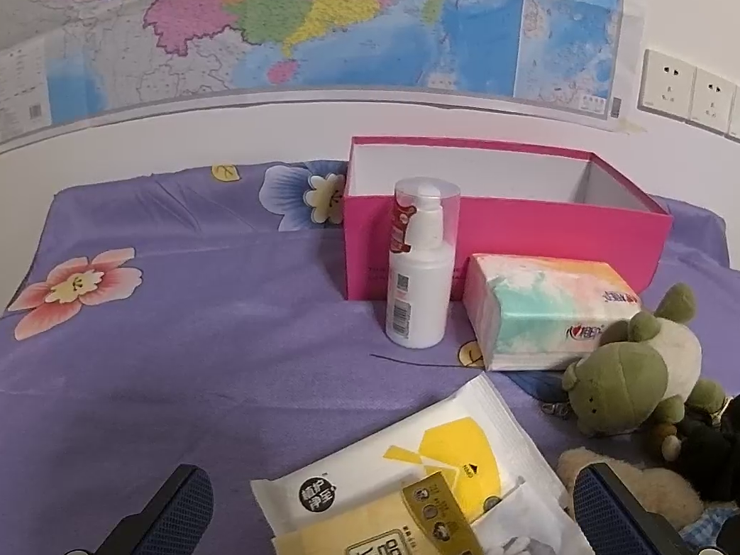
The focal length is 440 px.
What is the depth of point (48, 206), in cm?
48.1
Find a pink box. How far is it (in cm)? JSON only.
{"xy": [520, 206], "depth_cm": 30.5}
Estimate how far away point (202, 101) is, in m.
0.439
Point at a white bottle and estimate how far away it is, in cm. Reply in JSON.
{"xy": [426, 212], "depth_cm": 25.3}
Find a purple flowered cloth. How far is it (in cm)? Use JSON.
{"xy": [233, 359], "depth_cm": 28.0}
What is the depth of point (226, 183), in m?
0.464
